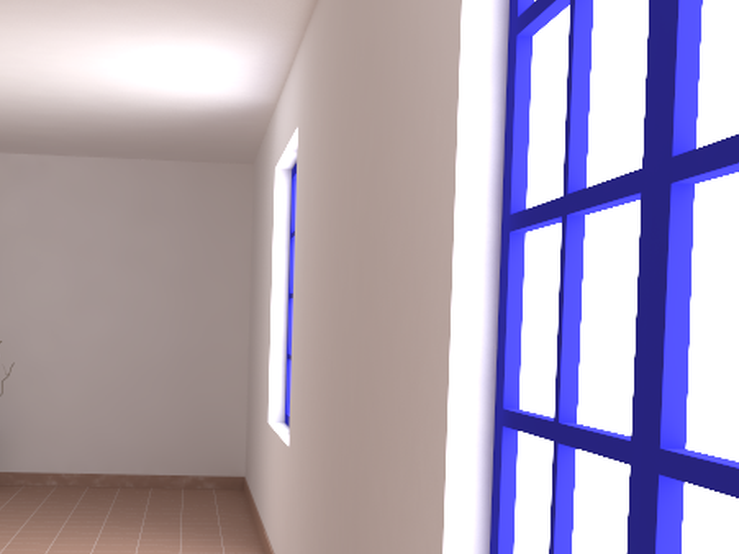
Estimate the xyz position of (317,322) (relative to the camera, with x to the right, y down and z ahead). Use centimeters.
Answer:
(-19, 16, 527)

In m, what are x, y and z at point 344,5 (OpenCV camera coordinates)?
(-0.08, -0.84, 4.65)

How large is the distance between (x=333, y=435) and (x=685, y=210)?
2952mm

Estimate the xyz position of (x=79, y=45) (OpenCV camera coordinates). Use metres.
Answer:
(-1.32, -1.05, 6.73)

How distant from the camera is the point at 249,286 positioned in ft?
36.8

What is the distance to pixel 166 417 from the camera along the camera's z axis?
11098 millimetres

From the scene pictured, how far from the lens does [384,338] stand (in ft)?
11.3

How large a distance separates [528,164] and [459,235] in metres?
0.17

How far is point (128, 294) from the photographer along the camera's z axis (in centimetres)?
1110

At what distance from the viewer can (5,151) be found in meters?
10.9

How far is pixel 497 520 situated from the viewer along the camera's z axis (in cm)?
253

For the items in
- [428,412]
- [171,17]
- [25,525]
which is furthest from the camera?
[25,525]

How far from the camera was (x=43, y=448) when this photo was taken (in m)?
11.0

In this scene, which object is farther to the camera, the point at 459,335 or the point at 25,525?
the point at 25,525

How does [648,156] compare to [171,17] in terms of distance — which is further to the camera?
[171,17]

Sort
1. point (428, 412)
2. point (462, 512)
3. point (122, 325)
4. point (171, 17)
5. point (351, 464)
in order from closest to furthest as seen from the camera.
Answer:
point (462, 512) < point (428, 412) < point (351, 464) < point (171, 17) < point (122, 325)

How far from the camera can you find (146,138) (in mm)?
9914

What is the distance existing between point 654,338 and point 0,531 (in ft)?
24.0

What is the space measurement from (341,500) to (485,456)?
1730 mm

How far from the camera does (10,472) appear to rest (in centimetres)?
1093

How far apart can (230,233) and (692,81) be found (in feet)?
31.6

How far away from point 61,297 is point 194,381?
1181 mm
